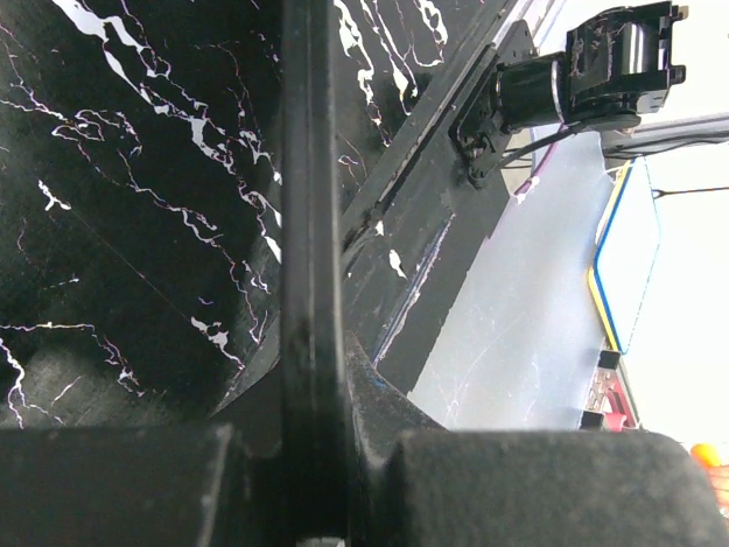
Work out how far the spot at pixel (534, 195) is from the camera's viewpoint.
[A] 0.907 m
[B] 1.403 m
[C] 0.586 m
C
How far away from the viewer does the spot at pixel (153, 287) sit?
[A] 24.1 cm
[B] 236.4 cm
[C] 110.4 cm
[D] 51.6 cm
A
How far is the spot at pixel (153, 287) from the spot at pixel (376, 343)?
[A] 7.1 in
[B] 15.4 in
A
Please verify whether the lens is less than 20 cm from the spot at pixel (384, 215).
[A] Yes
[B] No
B
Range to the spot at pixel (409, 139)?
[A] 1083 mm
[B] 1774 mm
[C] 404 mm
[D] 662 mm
C
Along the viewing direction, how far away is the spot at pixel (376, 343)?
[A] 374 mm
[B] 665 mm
A
